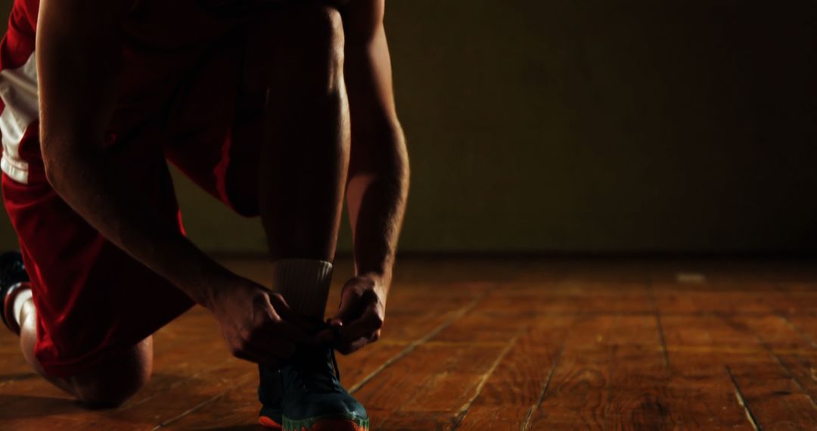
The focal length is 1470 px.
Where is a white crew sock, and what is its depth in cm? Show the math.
Location: (303, 284)
Endpoints: (279, 260), (325, 308)
Apparent size = √((325 − 279)² + (308 − 260)²) = 66 px
Real size ≈ 9.0 cm
Depth = focal length × real size / apparent size = 1470 × 9.0 / 66 = 200.5 cm
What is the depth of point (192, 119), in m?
2.42
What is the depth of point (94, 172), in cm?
189.0
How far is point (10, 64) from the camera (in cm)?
237.7
